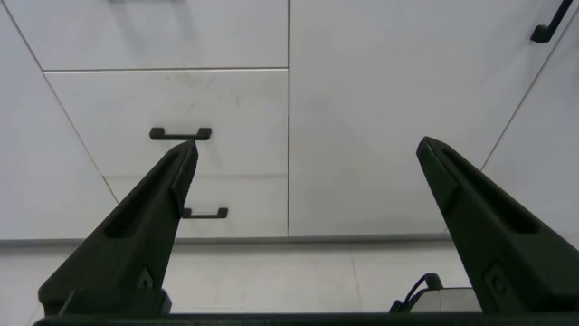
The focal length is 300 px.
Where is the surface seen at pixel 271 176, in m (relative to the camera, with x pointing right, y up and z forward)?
(-0.029, -0.018, 0.590)

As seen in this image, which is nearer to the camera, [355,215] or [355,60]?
[355,60]

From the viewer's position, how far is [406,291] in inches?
28.87

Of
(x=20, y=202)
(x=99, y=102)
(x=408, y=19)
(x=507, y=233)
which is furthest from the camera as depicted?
(x=20, y=202)

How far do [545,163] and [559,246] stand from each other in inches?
27.41

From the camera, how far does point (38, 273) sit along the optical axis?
2.417ft

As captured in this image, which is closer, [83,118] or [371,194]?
[83,118]

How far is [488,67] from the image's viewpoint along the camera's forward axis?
0.458 meters

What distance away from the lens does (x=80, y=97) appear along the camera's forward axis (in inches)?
18.75

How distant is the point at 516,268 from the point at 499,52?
49.5 cm

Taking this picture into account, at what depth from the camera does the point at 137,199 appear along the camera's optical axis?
0.308 feet

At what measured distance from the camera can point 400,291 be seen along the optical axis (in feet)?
2.408

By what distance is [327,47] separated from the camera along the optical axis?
1.411ft

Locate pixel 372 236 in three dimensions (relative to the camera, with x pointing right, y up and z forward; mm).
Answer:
(227, -184, 783)

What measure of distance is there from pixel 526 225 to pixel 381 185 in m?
0.552

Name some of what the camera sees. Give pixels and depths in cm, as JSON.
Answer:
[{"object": "drawer fronts", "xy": [172, 100], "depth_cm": 47.9}]

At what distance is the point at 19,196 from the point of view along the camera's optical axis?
62.1 centimetres

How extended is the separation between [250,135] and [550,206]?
71.9 centimetres
